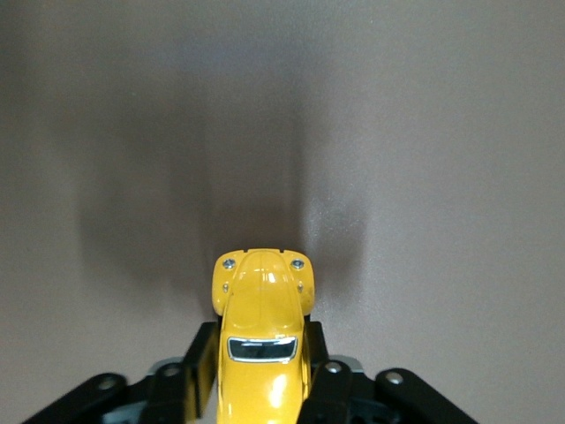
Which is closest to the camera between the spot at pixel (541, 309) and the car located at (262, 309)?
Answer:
car located at (262, 309)
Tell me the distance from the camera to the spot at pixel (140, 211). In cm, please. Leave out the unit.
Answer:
16.1
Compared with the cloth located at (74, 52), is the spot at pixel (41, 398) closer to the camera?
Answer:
Can't see any cloth.
